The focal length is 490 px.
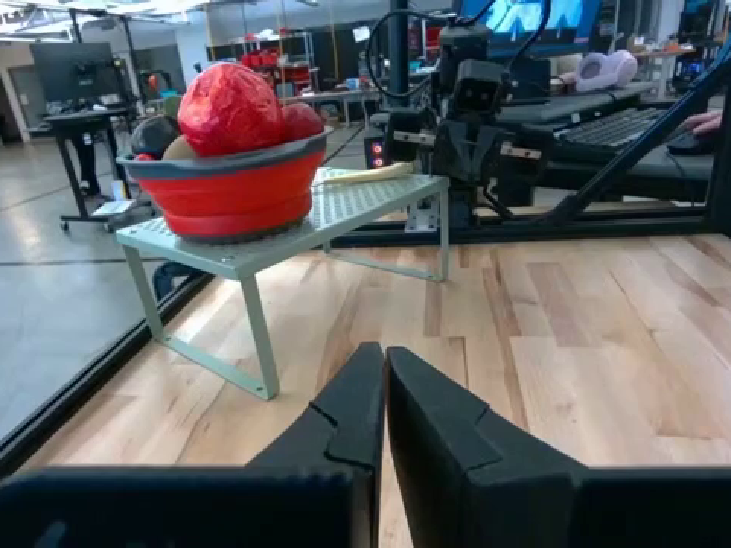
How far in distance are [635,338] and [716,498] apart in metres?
0.432

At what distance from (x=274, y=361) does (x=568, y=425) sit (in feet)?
0.809

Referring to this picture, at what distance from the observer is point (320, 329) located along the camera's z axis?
0.487 meters

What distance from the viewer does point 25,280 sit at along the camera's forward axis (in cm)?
275.5

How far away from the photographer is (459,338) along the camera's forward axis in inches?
17.66

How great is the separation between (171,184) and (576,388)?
13.81 inches

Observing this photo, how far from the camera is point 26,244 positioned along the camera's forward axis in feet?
10.589

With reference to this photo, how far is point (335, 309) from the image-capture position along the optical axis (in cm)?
51.8

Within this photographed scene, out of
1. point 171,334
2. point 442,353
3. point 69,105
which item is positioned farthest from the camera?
point 69,105

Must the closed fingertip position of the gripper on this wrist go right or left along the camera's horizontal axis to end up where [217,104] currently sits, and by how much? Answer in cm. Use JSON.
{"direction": "left", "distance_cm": 11.7}

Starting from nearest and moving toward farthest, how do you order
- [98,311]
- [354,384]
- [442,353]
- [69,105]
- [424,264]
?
[354,384]
[442,353]
[424,264]
[98,311]
[69,105]

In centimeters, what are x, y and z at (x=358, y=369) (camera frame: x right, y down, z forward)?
(-0.1, 1.8, 9.1)

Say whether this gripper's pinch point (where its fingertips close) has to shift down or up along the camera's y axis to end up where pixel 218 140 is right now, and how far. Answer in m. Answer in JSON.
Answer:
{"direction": "up", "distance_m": 0.123}

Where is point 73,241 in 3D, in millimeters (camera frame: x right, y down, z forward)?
(-1956, -219, 3186)

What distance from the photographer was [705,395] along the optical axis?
13.91 inches

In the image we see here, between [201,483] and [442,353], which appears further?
[442,353]

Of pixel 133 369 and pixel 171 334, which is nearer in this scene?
pixel 133 369

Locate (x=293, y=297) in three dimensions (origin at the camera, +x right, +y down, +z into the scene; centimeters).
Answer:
(-8.2, 2.7, 55.3)

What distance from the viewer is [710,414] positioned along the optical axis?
1.106 feet

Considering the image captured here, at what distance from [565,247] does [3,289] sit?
10.195ft

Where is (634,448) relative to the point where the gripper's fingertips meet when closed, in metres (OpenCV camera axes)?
(0.166, 0.090, 0.209)

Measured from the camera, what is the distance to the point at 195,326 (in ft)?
1.702

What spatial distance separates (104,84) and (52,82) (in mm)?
327

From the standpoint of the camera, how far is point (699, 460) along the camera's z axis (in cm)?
30.4

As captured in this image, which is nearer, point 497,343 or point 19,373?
point 497,343

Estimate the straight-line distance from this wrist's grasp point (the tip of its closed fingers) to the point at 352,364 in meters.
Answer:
0.017

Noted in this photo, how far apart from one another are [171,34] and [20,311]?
7.675 ft
